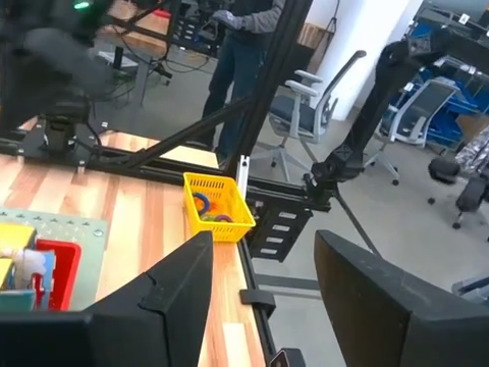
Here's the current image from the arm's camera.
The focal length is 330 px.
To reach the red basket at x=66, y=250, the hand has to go left.
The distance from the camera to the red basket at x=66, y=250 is 26 cm.
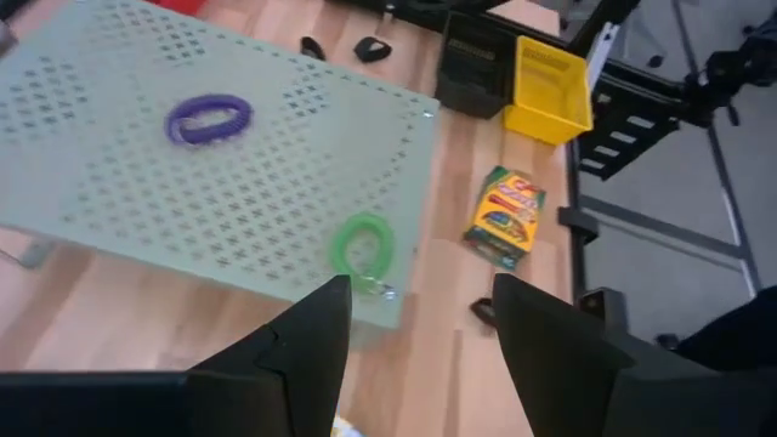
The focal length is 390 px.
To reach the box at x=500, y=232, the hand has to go right.
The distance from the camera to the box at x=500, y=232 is 45 cm.
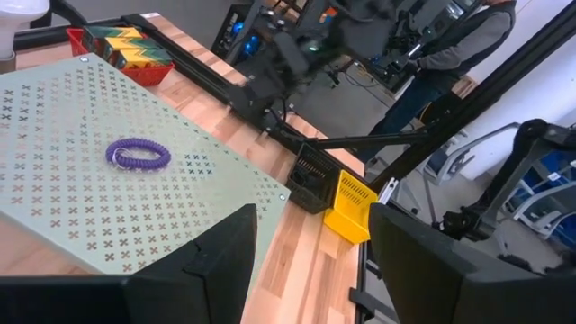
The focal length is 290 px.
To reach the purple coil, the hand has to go left.
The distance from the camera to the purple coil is 29 cm.
